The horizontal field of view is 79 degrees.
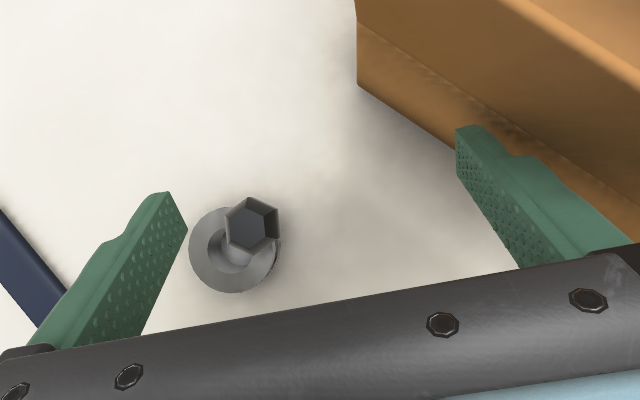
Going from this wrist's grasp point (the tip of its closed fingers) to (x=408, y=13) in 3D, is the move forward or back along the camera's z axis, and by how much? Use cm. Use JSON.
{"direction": "back", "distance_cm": 5.8}

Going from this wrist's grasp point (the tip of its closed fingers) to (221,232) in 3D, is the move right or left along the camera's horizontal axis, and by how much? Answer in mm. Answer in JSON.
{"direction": "left", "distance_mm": 55}

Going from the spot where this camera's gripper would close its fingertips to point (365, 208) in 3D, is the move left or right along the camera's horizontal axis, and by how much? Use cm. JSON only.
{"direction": "right", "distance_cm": 3.0}

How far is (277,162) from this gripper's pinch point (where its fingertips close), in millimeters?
83

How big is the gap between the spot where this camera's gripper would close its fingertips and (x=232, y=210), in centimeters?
6.0

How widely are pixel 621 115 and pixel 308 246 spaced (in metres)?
0.175

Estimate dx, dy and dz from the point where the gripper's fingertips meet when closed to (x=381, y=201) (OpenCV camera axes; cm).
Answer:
(3.9, 0.8, 7.3)

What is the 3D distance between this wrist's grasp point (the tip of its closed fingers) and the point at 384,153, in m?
0.085

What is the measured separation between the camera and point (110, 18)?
9.34 inches

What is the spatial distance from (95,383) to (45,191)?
0.759 feet

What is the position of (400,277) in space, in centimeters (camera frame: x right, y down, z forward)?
(4.7, 4.5, 22.7)

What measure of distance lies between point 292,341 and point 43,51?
0.895 ft

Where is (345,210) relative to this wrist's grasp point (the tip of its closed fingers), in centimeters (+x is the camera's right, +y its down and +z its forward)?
(1.8, 1.3, 7.6)

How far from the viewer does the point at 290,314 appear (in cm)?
6.6

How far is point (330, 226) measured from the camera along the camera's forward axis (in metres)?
0.229

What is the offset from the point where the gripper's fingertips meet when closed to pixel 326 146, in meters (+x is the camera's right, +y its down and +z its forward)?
(0.007, -0.025, 0.075)

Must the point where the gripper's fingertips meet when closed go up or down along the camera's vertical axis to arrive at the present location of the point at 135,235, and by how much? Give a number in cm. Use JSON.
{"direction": "down", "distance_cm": 1.9}

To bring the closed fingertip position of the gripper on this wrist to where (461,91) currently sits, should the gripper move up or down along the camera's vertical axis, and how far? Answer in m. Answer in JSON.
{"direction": "up", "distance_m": 0.031}

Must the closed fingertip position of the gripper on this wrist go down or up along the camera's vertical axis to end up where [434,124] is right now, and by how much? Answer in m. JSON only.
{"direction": "up", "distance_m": 0.031}

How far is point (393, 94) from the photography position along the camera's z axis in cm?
19.3
